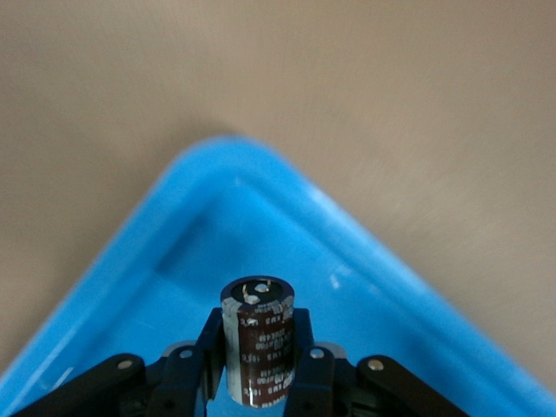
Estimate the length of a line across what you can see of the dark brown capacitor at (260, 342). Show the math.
True size ≈ 2.7 cm
Edge pixels: (225, 342), (294, 342)
Size in pixels = 294 − 225 = 69 px
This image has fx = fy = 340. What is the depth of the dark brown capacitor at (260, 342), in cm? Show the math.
Distance = focal length × true size ÷ size in pixels = 340 × 2.7 ÷ 69 = 13.3 cm
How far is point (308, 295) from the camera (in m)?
0.207
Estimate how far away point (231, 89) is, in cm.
17.6
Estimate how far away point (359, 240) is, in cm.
17.0
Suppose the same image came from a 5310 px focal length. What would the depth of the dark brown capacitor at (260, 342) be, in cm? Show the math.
Distance = focal length × true size ÷ size in pixels = 5310 × 2.7 ÷ 69 = 207.8 cm
